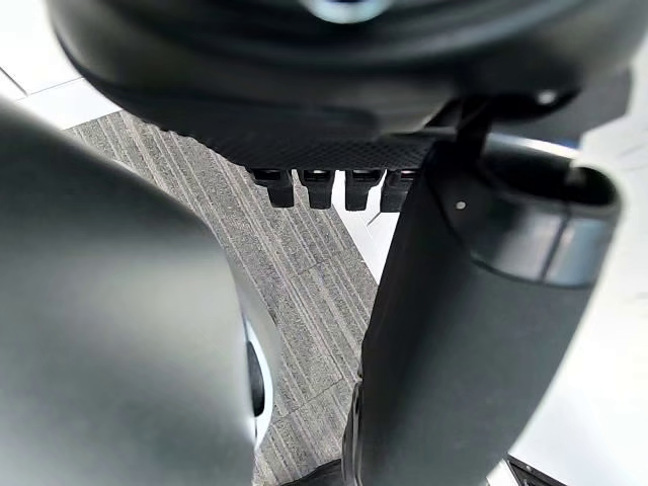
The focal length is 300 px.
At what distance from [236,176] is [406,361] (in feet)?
2.02

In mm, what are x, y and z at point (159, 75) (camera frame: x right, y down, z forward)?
(-27, -27, 45)

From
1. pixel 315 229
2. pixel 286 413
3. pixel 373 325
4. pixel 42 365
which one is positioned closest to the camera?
pixel 42 365

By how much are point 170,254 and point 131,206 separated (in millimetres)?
13

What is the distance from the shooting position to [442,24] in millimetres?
38

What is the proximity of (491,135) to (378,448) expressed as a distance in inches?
2.46

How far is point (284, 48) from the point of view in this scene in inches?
1.55

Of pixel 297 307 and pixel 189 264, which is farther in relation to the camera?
pixel 297 307

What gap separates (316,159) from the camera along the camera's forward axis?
0.266 ft

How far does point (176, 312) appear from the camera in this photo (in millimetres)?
64

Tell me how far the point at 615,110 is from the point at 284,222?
0.58 meters

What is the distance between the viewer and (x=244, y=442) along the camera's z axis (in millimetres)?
73

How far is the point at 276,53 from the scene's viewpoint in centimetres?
4.0

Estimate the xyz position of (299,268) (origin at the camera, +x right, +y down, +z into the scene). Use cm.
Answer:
(-7.9, 2.2, 59.5)

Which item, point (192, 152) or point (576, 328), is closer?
point (576, 328)

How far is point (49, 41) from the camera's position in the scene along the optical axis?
0.40m

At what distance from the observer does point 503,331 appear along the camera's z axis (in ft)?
0.15

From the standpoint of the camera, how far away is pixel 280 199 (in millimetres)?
143

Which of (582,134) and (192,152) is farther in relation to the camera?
(192,152)

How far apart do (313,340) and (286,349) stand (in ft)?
0.17

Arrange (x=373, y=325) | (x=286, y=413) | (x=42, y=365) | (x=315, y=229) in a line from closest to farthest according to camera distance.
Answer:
(x=42, y=365) < (x=373, y=325) < (x=286, y=413) < (x=315, y=229)

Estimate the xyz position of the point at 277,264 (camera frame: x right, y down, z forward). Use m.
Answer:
(-0.119, 0.014, 0.588)

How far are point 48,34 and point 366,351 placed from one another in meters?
0.61
